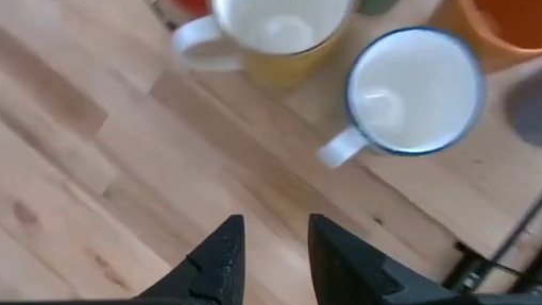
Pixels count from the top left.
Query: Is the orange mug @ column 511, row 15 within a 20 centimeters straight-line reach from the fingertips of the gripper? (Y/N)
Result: N
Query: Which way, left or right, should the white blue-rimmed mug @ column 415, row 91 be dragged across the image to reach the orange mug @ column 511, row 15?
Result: right
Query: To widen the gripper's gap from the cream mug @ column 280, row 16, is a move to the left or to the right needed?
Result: left
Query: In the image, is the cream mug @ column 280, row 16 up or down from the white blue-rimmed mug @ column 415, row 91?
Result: up
